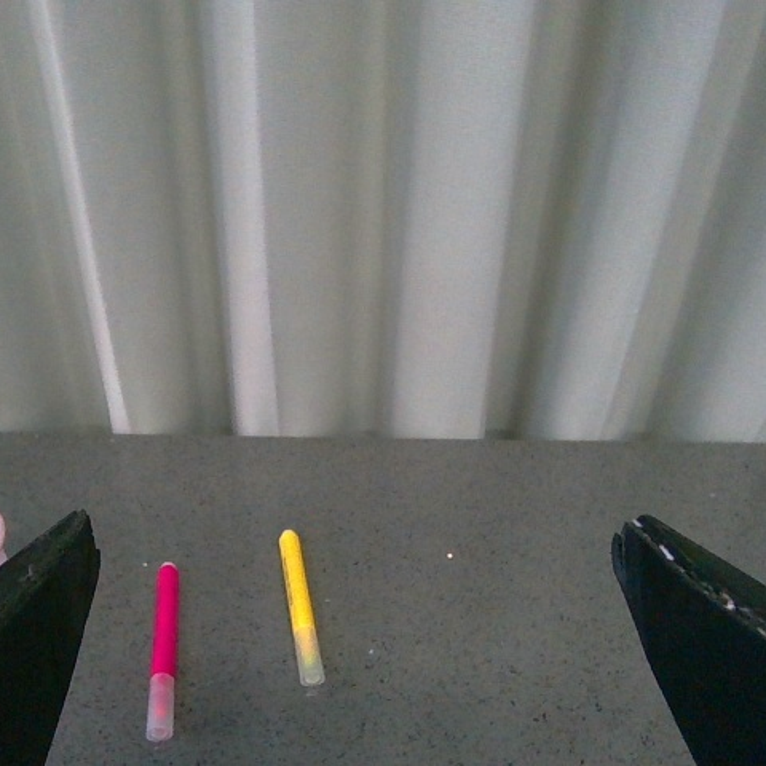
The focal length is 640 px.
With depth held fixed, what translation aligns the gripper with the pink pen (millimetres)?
100 mm to the left, 285 mm down
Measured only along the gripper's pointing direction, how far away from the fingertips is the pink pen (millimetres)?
~249 mm
